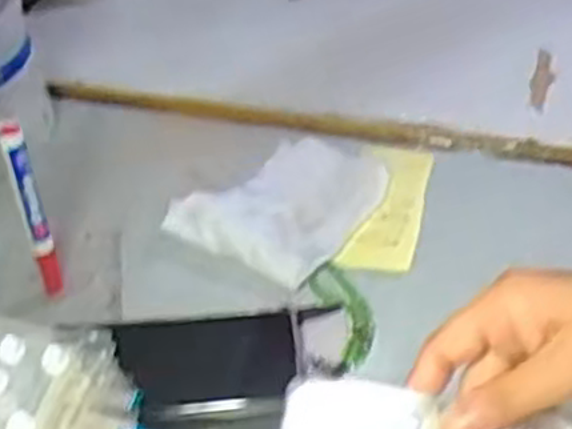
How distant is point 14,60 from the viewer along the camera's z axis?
0.695 m

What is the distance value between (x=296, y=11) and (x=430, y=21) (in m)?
0.134

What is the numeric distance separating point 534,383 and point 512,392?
0.011 meters

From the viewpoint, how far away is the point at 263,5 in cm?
92.8

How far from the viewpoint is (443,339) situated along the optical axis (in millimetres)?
382

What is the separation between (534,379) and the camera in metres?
0.352

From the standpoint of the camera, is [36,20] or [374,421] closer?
[374,421]

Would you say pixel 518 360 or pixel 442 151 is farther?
pixel 442 151

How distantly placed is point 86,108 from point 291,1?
0.816ft

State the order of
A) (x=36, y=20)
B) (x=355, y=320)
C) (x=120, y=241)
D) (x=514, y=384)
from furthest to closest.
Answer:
1. (x=36, y=20)
2. (x=120, y=241)
3. (x=355, y=320)
4. (x=514, y=384)

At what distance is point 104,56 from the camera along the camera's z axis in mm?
918

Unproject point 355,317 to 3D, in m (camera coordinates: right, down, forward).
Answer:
(0.048, 0.071, 0.623)

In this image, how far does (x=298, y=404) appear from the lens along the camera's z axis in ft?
1.276

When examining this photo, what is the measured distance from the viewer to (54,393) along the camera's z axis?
44.1cm

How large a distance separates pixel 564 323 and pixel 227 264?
0.351m

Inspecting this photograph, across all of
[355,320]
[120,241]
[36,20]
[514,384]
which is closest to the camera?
[514,384]

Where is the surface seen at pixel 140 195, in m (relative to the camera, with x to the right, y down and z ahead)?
(-0.113, -0.015, 0.710)

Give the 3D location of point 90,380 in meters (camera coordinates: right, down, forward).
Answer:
(-0.096, 0.081, 0.444)

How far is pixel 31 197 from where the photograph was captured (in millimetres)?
592

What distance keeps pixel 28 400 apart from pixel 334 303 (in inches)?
10.12

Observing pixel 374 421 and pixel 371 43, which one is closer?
pixel 374 421

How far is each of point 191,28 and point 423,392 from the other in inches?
24.31

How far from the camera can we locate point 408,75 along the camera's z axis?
90.3 cm
